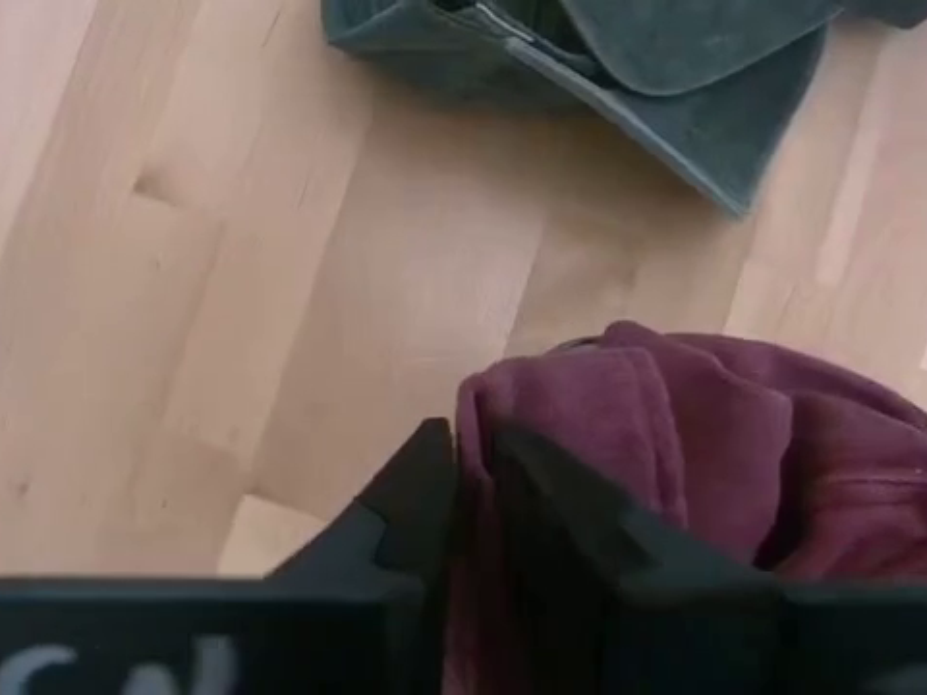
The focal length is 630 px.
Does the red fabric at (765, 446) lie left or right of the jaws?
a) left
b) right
b) right
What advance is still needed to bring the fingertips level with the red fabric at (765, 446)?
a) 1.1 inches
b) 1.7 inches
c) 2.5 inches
a) 1.1 inches
